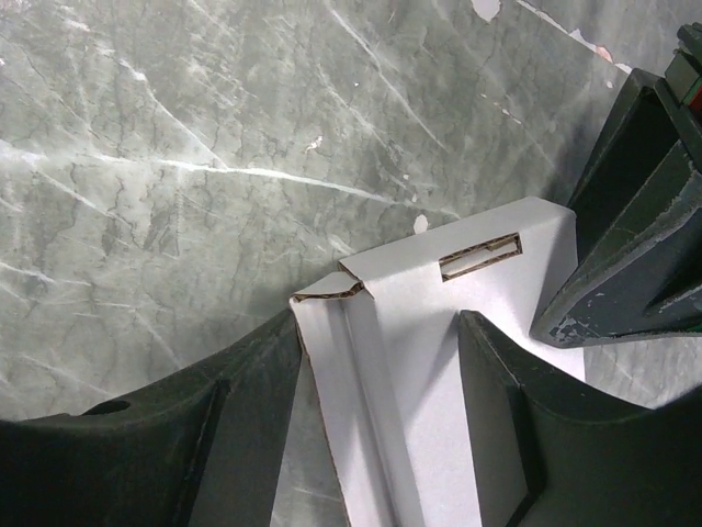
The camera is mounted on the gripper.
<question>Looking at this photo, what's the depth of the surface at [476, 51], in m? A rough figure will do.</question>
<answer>I'd say 0.16 m.</answer>
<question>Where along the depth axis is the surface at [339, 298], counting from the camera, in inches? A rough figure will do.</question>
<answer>6 in from the camera.</answer>
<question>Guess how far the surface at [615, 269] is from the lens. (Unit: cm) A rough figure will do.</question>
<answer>I'd say 13 cm.</answer>
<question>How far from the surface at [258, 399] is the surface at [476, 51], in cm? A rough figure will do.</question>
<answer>My estimate is 13 cm.</answer>
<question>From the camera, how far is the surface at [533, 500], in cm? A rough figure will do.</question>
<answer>7 cm.</answer>
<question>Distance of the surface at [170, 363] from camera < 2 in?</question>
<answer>No</answer>
